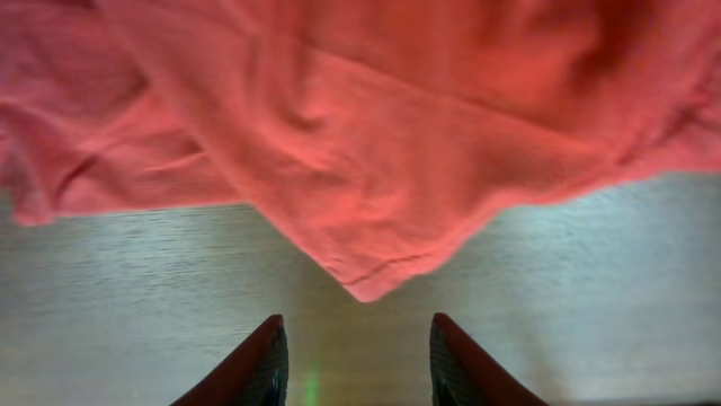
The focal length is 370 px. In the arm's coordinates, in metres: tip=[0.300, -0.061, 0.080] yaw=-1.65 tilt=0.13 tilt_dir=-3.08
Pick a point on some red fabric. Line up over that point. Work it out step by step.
Red fabric: at (386, 117)
Spot straight below the gripper: (357, 178)
Offset right in the picture ≈ 0.012 m
Offset up in the picture ≈ 0.029 m
Picture right, in the arm's axes = (cos(yaw), sin(yaw)) = (cos(-1.65), sin(-1.65)) = (-0.079, -0.997)
Picture up, in the arm's axes = (-sin(yaw), cos(yaw)) = (0.997, -0.079)
Move = offset right * picture right + offset up * picture up = 0.012 * (-0.079, -0.997) + 0.029 * (0.997, -0.079) = (0.028, -0.014) m
Goal = tip + move = (0.300, -0.061) + (0.028, -0.014) = (0.328, -0.075) m
Distance to move = sqrt(0.028^2 + (-0.014)^2) = 0.031 m
Lined up already (within 0.02 m)? 0.031 >= 0.02, so no
